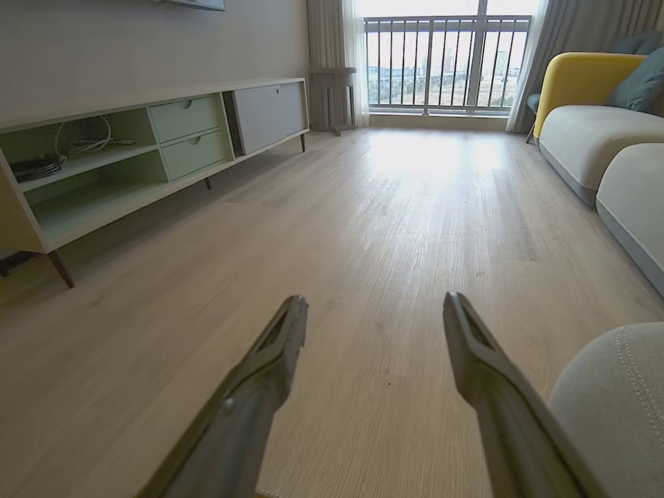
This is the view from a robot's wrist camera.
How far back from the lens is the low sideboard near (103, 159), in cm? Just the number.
124.3

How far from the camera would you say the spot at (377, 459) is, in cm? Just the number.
59.7

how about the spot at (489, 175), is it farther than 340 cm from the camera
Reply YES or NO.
NO

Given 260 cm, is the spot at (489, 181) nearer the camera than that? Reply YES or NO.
YES

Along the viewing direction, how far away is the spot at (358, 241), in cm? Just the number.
131.8

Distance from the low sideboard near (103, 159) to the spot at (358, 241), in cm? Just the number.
92.6

